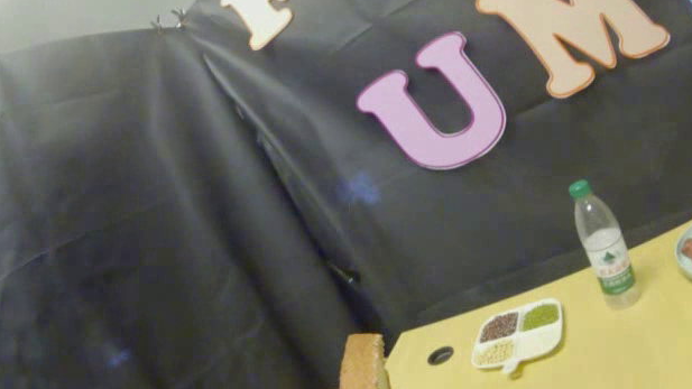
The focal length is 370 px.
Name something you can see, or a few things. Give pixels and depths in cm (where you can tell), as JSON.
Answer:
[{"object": "yellow desk", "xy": [680, 362]}, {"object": "water bottle", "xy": [605, 248]}, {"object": "divided dish", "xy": [518, 334], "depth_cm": 54.2}]

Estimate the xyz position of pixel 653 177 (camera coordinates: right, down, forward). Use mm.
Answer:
(711, -86, 642)

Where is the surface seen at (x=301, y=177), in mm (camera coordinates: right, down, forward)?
(-130, -58, 1065)

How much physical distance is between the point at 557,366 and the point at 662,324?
0.182m

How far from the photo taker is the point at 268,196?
3.318ft

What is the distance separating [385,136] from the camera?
974 mm

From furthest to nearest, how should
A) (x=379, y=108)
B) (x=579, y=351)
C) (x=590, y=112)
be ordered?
(x=379, y=108) → (x=590, y=112) → (x=579, y=351)

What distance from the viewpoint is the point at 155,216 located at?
778 mm

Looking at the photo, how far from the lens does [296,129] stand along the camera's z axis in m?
1.081

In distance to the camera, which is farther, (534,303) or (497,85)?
(497,85)

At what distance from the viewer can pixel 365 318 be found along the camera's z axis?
3.428 ft

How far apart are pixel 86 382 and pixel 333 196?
0.824 meters

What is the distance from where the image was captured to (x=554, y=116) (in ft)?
2.423

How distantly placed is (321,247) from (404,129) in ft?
1.487

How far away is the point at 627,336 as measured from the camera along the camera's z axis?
1.250 feet

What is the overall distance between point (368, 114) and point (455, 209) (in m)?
0.370

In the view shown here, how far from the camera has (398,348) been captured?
779mm

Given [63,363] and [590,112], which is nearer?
[63,363]
